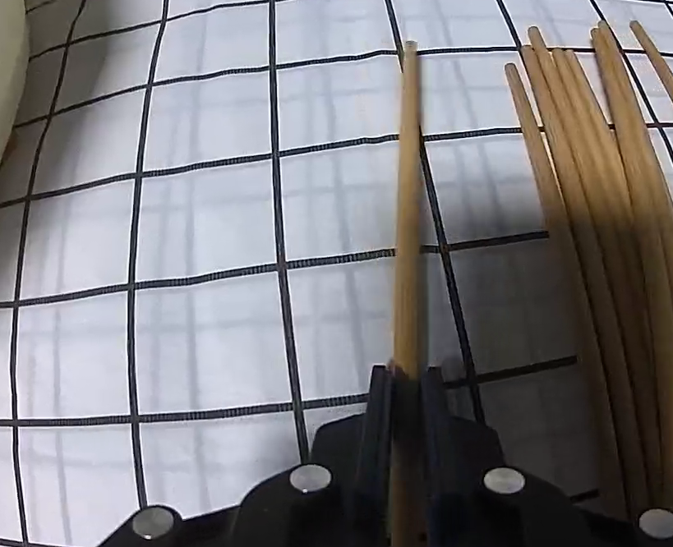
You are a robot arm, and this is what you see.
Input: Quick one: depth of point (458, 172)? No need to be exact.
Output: 15 cm
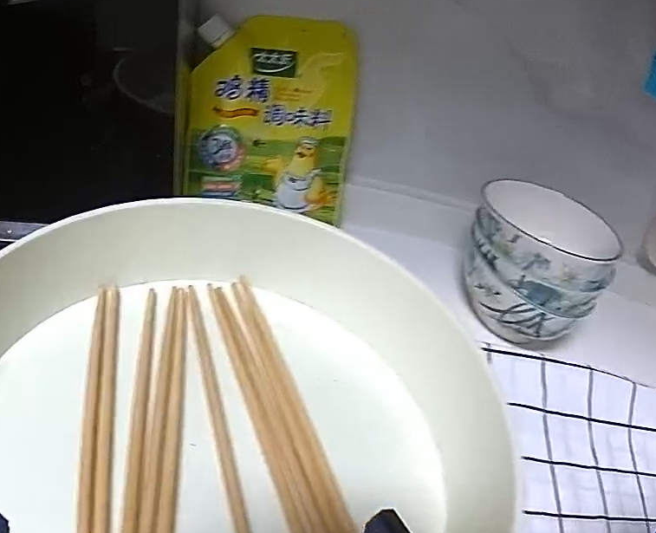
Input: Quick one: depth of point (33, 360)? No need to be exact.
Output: 26 cm
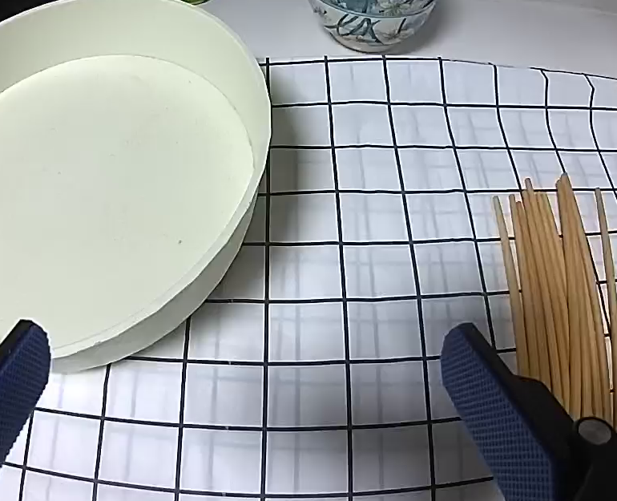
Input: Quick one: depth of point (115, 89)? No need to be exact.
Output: 34 cm
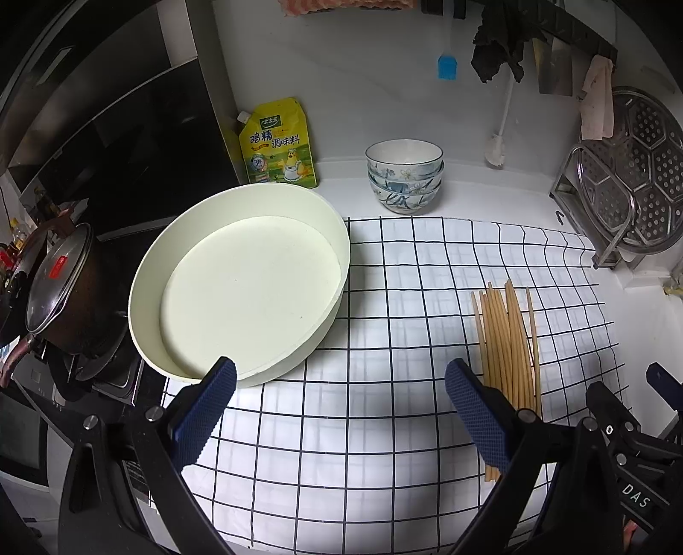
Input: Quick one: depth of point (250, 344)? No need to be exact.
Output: 27 cm
